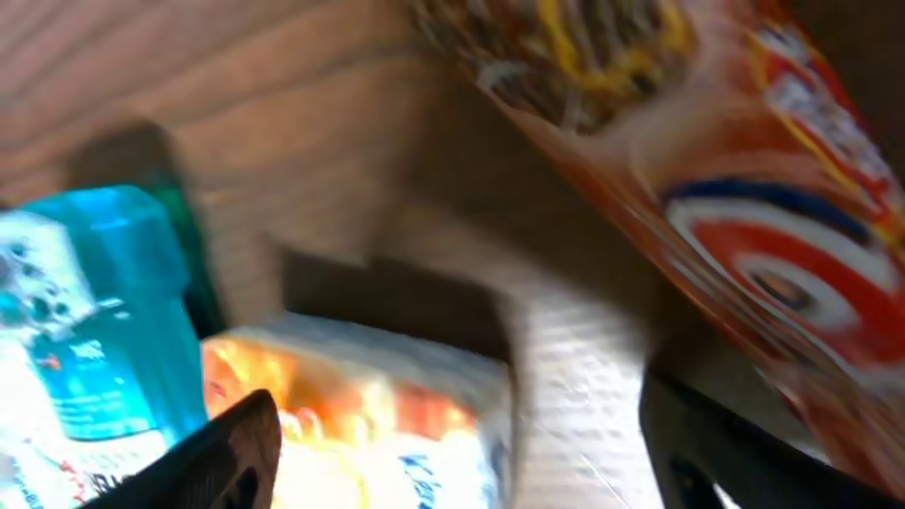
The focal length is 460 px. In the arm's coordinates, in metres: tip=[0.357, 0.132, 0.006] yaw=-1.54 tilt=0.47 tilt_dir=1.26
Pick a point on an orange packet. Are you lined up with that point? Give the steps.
Orange packet: pixel (368, 409)
Where the gripper would land: (447, 421)
Gap right in the picture: about -0.016 m
Gap up in the picture: about 0.001 m
Picture right, in the arm's axes = (cos(yaw), sin(yaw)) = (cos(-1.54), sin(-1.54)) = (0.031, -1.000)
Picture up, in the arm's axes = (-sin(yaw), cos(yaw)) = (1.000, 0.031)
Move = gap right * picture right + gap up * picture up = -0.016 * (0.031, -1.000) + 0.001 * (1.000, 0.031) = (0.001, 0.016) m
New position = tip + move = (0.357, 0.132) + (0.001, 0.016) = (0.358, 0.148) m
Length of the move = sqrt(0.001^2 + 0.016^2) = 0.016 m
Lined up (within 0.02 m)? 0.016 < 0.02, so yes
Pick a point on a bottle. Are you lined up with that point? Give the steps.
Bottle: pixel (84, 327)
Where the gripper would land: (447, 421)
Gap right in the picture: about -0.104 m
Gap up in the picture: about 0.005 m
Picture right, in the arm's axes = (cos(yaw), sin(yaw)) = (cos(-1.54), sin(-1.54)) = (0.031, -1.000)
Picture up, in the arm's axes = (-sin(yaw), cos(yaw)) = (1.000, 0.031)
Move = gap right * picture right + gap up * picture up = -0.104 * (0.031, -1.000) + 0.005 * (1.000, 0.031) = (0.002, 0.104) m
New position = tip + move = (0.357, 0.132) + (0.002, 0.104) = (0.359, 0.236) m
Length of the move = sqrt(0.002^2 + 0.104^2) = 0.104 m
Lined up (within 0.02 m)? 0.104 >= 0.02, so no
